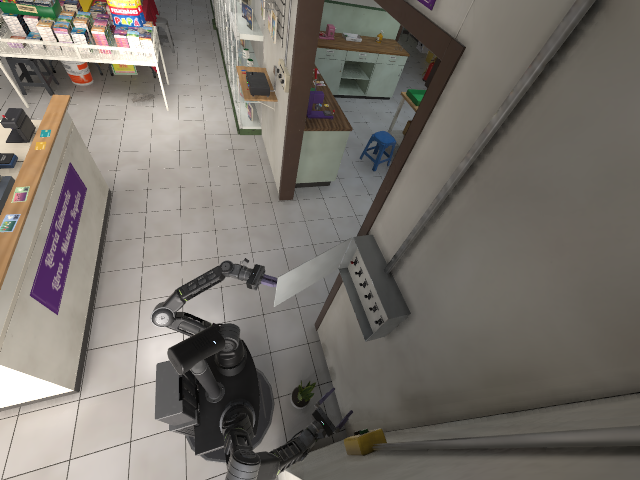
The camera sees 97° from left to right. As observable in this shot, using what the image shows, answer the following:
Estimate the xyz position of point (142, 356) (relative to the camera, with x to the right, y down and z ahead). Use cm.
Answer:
(-139.1, 91.3, 220.5)

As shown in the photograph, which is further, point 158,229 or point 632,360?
point 158,229

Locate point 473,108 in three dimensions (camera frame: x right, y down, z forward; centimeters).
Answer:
(42.6, -36.5, 78.0)

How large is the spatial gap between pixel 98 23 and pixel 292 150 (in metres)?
3.065

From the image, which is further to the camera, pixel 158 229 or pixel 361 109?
pixel 361 109

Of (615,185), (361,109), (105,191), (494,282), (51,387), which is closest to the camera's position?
(615,185)

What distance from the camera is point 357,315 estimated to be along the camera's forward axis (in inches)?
56.79

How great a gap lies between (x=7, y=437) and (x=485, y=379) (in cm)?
280.0

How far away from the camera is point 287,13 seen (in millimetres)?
2280

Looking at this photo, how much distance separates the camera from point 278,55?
8.894 feet

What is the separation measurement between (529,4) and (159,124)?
4384 millimetres

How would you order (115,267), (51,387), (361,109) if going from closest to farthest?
1. (51,387)
2. (115,267)
3. (361,109)

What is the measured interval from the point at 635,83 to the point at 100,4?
5918 millimetres

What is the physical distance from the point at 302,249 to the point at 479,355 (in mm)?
2350

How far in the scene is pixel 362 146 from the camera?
451.9 cm

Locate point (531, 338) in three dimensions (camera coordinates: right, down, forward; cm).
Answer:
(52.9, 24.6, 70.4)

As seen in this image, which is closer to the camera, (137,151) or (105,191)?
(105,191)

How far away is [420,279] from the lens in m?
1.089

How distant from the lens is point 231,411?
1243mm

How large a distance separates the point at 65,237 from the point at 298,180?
7.584 ft

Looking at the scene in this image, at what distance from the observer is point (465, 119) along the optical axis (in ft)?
2.654

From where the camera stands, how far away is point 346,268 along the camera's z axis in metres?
1.602

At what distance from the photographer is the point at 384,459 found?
75.8 cm
